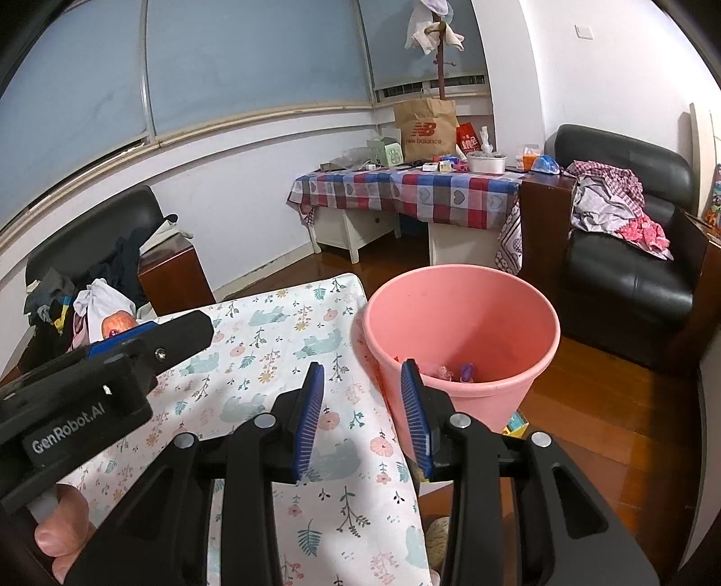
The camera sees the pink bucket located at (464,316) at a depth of 40.4 centimeters.
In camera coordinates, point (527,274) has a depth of 85.5 centimeters.
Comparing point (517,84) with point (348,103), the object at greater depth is point (348,103).
